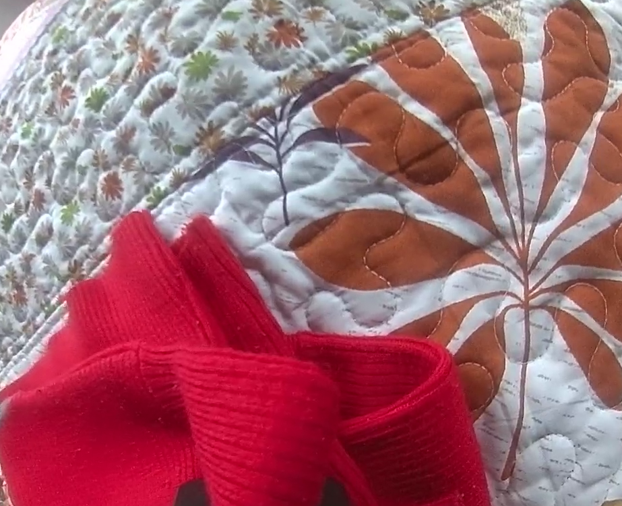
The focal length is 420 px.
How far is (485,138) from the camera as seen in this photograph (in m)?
0.129

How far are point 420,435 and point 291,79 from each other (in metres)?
0.129

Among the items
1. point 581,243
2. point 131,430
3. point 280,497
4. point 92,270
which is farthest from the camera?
point 92,270

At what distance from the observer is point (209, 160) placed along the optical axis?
155 millimetres

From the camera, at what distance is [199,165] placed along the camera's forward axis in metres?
0.157

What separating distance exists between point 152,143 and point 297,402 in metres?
0.132

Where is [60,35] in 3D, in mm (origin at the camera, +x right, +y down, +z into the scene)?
(-136, -137, 186)

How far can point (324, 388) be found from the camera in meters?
0.082

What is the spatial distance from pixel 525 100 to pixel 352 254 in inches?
3.38

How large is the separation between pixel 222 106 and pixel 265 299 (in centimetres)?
7.7

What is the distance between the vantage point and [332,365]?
135 mm

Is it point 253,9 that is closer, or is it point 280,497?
point 280,497

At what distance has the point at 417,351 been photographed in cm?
12.5

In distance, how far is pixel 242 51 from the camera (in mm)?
150

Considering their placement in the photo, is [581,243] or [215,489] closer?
[215,489]

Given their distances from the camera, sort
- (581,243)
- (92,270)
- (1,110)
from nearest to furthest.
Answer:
(581,243)
(92,270)
(1,110)

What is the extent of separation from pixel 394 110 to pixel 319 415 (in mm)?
105

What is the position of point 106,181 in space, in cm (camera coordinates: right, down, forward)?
(-9.3, -3.7, 17.4)

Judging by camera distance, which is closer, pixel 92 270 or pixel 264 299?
pixel 264 299

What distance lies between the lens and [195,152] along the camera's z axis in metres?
0.157

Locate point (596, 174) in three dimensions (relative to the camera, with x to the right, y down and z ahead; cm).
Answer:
(9.9, -3.3, 11.7)

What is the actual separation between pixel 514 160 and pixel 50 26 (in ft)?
0.842

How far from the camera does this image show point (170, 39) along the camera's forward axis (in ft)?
0.519
